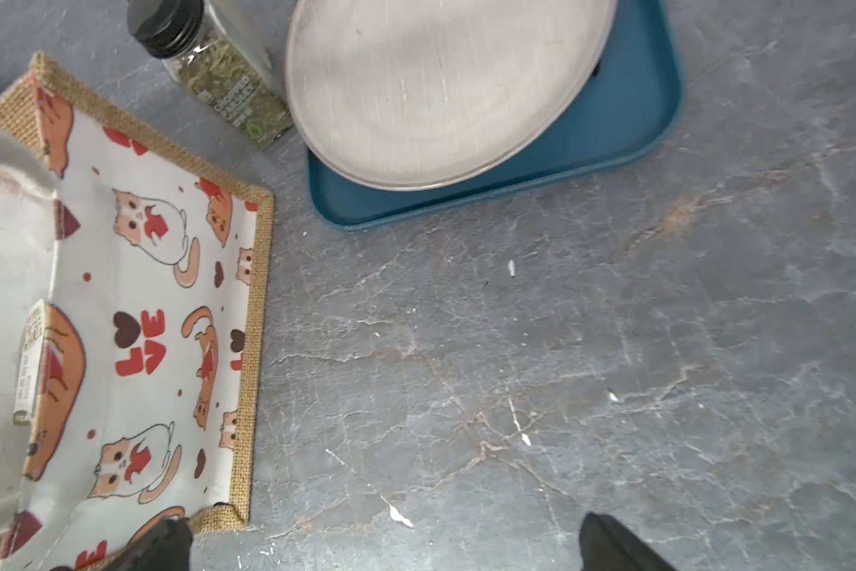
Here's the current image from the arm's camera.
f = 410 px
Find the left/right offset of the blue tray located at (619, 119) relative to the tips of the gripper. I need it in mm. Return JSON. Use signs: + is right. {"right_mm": 127}
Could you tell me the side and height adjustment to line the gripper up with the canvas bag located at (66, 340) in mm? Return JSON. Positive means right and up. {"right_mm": -122, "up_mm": 7}
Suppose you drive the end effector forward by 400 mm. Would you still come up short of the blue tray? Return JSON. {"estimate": false}
